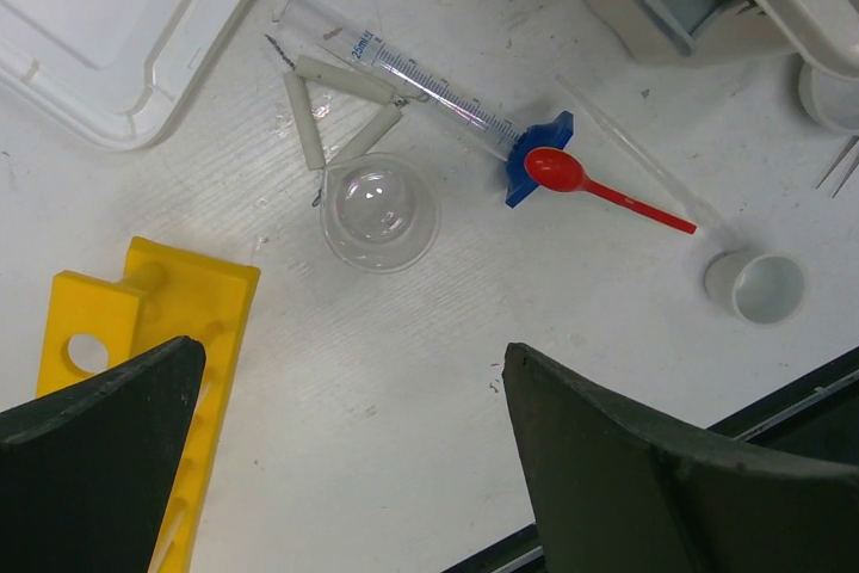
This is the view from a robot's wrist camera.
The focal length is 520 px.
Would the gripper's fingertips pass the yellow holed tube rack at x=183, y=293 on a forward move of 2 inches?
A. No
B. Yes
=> A
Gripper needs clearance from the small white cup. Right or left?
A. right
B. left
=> B
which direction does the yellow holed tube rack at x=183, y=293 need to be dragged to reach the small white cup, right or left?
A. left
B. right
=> B
